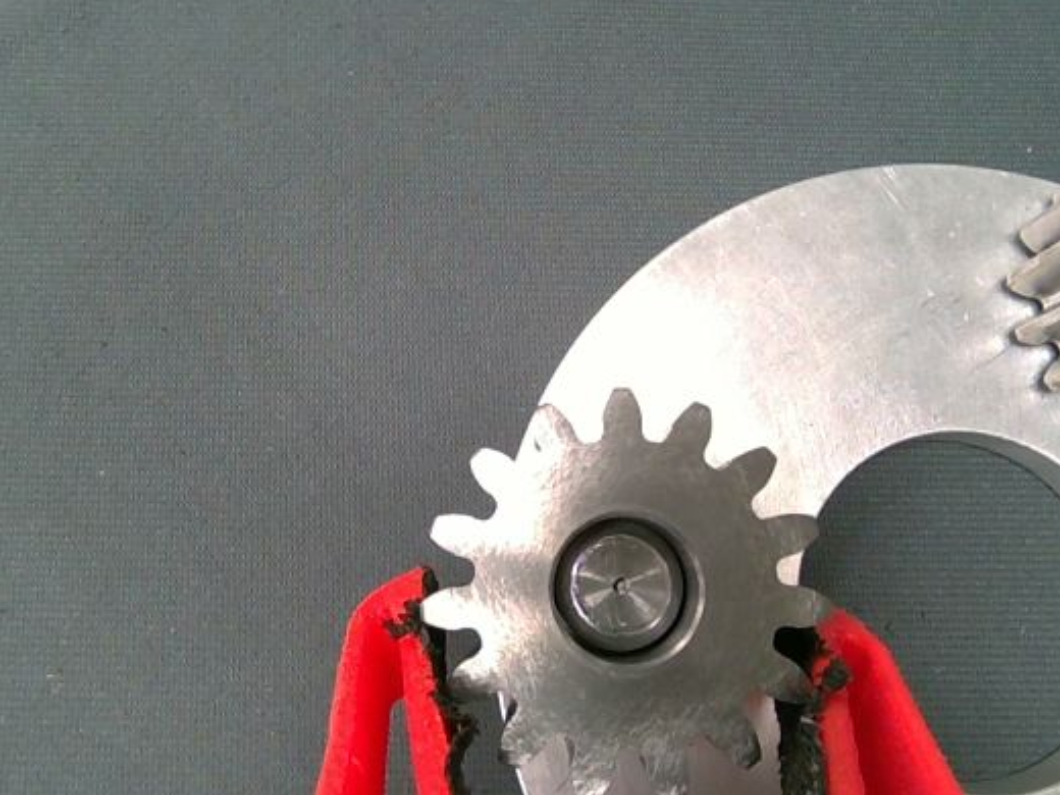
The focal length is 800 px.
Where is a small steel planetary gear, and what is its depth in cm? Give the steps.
Position in the image: (626, 604)
Opposite edges: (523, 446), (750, 763)
Size in pixels = sqrt((750 - 523)**2 + (763 - 446)**2) = 390 px
Actual size ~ 3.9 cm
Depth = focal length * actual size / size in pixels = 800 * 3.9 / 390 = 8.0 cm
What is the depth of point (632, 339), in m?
0.118
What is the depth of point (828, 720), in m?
0.076
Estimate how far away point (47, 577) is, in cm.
12.2
